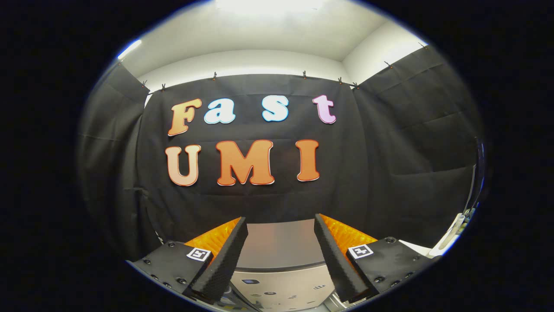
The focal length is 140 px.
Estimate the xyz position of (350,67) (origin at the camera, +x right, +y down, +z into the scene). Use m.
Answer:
(1.036, -1.549, 1.436)

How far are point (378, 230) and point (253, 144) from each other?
127.9 cm

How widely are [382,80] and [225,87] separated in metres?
1.316

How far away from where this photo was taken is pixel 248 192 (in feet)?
2.762

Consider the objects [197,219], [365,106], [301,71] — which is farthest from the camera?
[301,71]

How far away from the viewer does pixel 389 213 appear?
29.23 inches

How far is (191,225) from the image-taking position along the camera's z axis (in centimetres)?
77.0

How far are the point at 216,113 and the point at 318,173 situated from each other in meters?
0.867

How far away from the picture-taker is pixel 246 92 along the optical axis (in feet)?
3.063

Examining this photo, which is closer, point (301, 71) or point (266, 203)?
point (266, 203)

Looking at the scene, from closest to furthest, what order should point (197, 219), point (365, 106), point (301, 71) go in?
point (197, 219) → point (365, 106) → point (301, 71)

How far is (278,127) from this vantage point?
91.7 centimetres

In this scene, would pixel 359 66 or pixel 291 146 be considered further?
pixel 359 66

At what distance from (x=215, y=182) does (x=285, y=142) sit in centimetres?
54.6

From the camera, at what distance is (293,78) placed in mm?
1028

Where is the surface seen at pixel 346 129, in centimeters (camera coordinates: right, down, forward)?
(52.5, -26.4, 101.9)

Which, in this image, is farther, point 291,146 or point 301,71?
point 301,71

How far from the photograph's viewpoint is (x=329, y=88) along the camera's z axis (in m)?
1.063

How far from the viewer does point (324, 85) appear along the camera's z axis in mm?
1062

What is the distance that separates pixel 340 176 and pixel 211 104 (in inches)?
45.46

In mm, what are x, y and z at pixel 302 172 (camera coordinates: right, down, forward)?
(143, 106, 912)

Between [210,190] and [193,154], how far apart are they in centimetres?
29.4

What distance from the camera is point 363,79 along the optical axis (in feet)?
4.182
